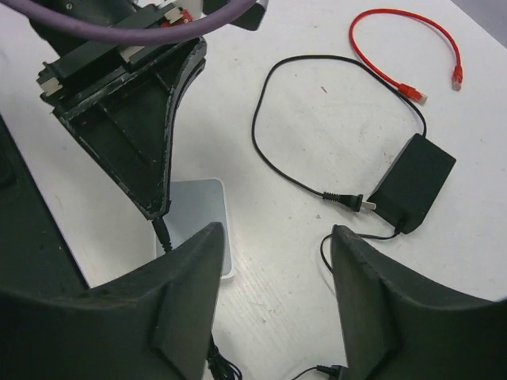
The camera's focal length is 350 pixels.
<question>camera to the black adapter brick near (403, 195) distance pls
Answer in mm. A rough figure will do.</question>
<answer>363</answer>
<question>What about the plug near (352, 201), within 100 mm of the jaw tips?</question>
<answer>no</answer>
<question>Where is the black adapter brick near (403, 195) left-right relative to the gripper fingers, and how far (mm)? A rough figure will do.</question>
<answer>right: 130</answer>
